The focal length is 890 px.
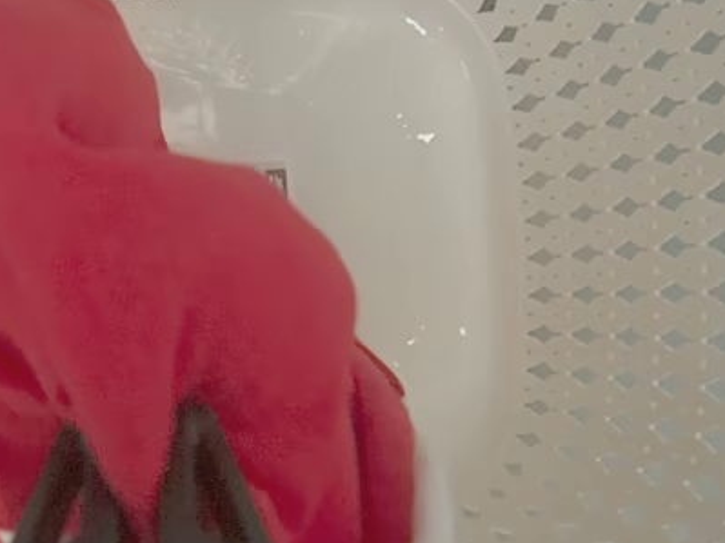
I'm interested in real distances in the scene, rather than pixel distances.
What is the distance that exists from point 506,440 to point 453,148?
3.14 inches

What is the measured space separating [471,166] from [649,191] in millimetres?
51

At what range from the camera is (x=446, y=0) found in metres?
0.251

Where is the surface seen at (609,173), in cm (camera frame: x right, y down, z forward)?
(5.5, -2.2, 22.4)

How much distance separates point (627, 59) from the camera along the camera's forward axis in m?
0.219

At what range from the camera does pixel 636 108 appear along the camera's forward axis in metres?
0.218

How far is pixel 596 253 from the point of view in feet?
0.744

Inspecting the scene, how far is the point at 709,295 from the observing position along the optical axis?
20.6 cm

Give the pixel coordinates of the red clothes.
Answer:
(48, 229)

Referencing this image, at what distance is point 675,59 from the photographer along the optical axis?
21.0 centimetres

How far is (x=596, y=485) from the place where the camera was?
0.214m

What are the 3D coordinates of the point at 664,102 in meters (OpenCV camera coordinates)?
(0.063, -0.036, 0.213)

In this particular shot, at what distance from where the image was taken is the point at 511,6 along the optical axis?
238 mm

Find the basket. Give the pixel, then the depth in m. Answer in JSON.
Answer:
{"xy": [611, 104], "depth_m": 0.222}
